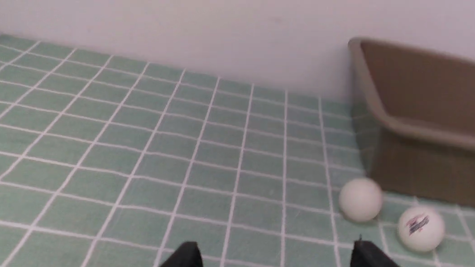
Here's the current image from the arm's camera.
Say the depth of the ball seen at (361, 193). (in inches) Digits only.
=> 14.9
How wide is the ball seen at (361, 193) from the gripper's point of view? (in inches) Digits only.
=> 1.6
